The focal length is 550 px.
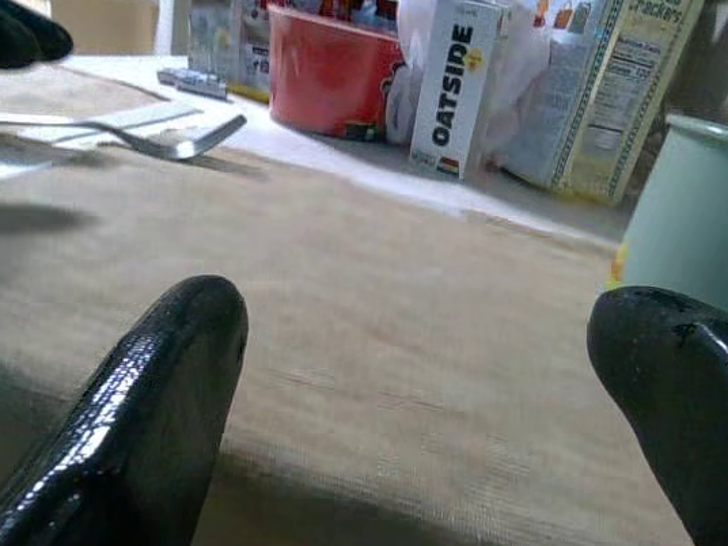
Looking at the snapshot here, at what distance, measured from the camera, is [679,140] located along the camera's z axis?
17.6cm

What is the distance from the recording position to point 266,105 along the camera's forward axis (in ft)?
1.71

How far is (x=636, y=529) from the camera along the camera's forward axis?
122 mm

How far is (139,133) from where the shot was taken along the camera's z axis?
1.080ft

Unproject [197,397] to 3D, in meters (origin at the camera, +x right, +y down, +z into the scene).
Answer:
(-0.023, 0.017, 0.078)

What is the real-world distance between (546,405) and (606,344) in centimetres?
6.9

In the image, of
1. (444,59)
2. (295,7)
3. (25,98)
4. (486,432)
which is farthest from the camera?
(295,7)

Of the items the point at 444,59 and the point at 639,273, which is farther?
the point at 444,59

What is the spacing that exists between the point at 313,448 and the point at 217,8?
0.51 metres

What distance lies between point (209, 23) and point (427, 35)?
24.7 cm

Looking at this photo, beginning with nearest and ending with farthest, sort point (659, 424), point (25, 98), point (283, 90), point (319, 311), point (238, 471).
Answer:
point (659, 424) < point (238, 471) < point (319, 311) < point (25, 98) < point (283, 90)

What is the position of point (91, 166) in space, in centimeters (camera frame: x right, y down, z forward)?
(-12.8, -5.0, 26.1)

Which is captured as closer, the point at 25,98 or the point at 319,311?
the point at 319,311

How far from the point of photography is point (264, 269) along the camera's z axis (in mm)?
201

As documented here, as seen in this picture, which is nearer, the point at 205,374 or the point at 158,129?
the point at 205,374

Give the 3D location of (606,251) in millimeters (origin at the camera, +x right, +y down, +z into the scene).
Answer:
(140, -12, 313)

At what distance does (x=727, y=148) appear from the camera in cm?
15.6

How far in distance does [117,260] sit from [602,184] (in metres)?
0.37

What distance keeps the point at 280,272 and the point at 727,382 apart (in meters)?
0.15

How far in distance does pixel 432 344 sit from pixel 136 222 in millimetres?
125

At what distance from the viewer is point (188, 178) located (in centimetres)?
27.6

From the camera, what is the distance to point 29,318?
146 millimetres

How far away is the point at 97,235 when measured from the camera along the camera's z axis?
0.648 feet
